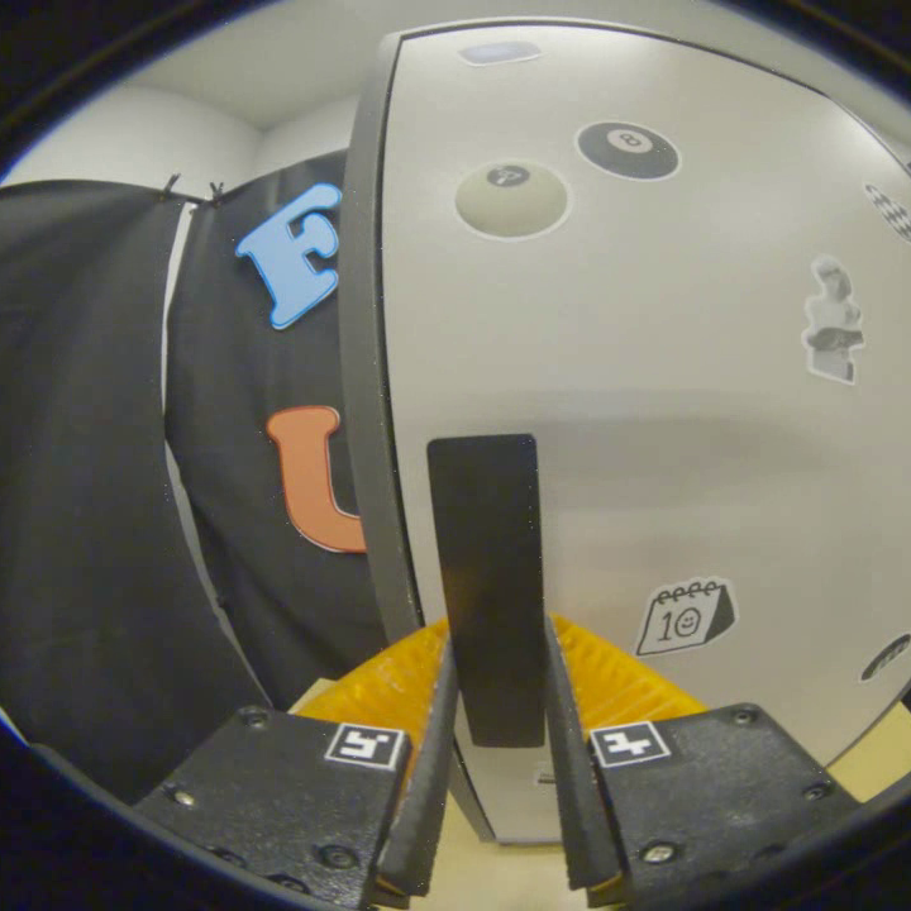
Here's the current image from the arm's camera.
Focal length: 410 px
(1) Before I pick it up, is the dark vertical handle wider than 61 millimeters?
Solution: No.
(2) How far is the dark vertical handle from where the picture was taken?
Solution: 108 millimeters.
